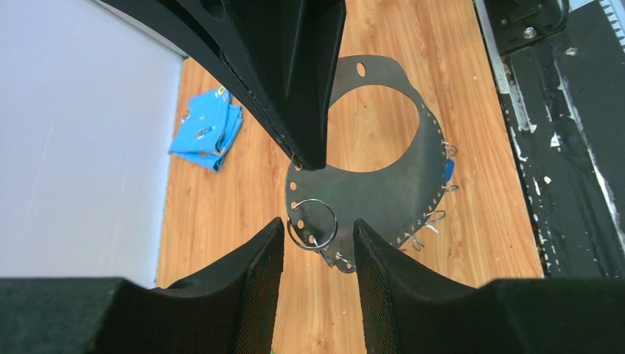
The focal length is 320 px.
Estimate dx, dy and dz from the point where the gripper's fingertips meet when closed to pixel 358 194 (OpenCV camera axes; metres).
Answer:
(0.022, -0.011, 0.021)

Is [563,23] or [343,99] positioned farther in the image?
[343,99]

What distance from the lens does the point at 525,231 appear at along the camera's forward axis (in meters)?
0.339

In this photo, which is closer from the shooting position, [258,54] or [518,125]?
[258,54]

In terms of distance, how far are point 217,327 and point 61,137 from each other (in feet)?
2.495

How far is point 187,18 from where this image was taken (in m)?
0.122

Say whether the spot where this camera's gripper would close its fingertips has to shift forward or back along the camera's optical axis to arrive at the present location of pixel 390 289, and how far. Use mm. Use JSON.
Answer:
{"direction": "back", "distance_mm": 77}

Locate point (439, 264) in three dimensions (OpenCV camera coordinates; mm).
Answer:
(145, 100, 379)

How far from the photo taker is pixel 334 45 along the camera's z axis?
14.8cm

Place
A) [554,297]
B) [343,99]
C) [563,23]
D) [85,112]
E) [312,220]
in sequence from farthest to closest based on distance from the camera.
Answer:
[85,112], [343,99], [563,23], [312,220], [554,297]

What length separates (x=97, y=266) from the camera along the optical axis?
62.9 centimetres

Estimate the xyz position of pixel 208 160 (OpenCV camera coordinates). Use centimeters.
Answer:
(-23.2, -4.2, 67.0)

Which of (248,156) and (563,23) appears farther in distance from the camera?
(248,156)

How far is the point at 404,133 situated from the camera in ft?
1.471

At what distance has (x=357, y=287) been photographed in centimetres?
43.1

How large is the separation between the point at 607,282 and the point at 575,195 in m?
0.370

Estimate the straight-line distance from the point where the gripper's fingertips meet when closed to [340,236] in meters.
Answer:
0.015

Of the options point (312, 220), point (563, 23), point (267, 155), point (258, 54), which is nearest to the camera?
point (258, 54)

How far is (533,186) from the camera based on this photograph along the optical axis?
345 mm

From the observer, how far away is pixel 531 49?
381 millimetres

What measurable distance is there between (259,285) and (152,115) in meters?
0.842

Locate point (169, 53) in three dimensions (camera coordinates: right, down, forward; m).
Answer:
(-0.418, -0.355, 0.885)

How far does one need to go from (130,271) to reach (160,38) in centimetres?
60.3

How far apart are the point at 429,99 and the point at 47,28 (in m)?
0.766

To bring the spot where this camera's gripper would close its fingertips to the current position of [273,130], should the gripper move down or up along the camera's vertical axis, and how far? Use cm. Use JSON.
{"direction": "up", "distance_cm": 4.1}

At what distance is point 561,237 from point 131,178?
2.588 feet

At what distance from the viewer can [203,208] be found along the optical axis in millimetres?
665
